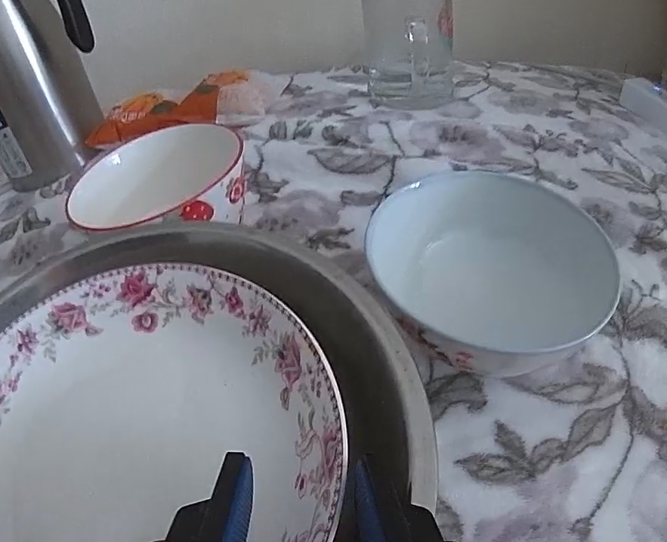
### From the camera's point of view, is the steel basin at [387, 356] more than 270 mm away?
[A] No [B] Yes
A

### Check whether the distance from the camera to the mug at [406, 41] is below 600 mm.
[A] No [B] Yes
B

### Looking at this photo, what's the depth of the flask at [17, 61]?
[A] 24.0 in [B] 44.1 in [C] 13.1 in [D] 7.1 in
C

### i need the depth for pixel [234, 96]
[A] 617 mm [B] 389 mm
B

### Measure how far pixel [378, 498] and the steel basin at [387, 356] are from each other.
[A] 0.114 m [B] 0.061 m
B

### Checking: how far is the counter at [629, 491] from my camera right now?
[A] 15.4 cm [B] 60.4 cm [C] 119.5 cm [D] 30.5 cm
A

